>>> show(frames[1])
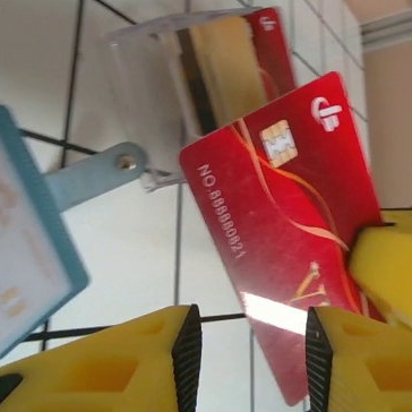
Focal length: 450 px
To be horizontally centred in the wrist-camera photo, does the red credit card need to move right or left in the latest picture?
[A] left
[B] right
A
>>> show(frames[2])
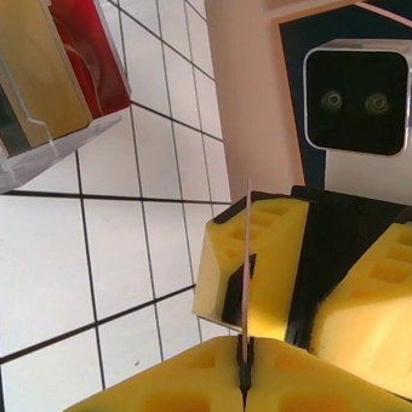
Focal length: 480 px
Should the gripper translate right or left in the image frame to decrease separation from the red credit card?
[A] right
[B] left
B
